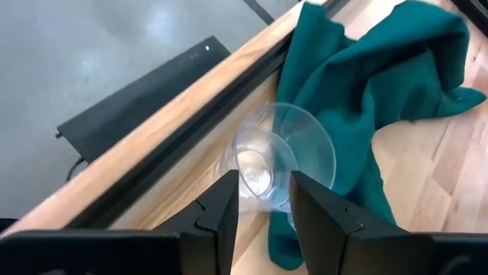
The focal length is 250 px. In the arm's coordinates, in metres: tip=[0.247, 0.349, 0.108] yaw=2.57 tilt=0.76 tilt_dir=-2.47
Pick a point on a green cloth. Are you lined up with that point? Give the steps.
Green cloth: pixel (374, 81)
Going straight down, the gripper lands at: (217, 207)
Offset right in the image ≈ 0.159 m
Offset up in the image ≈ 0.135 m
Image right, in the arm's axes = (cos(yaw), sin(yaw)) = (cos(2.57), sin(2.57)) = (-0.841, 0.541)
Image up, in the arm's axes = (-sin(yaw), cos(yaw)) = (-0.541, -0.841)
Move = offset right × image right + offset up × image up = 0.159 × (-0.841, 0.541) + 0.135 × (-0.541, -0.841) = (-0.207, -0.028) m
New position = tip + move = (0.247, 0.349) + (-0.207, -0.028) = (0.040, 0.321) m
Length of the move = √((-0.207)² + (-0.028)²) = 0.209 m
Lined up (within 0.02 m)? 0.209 ≥ 0.02, so no
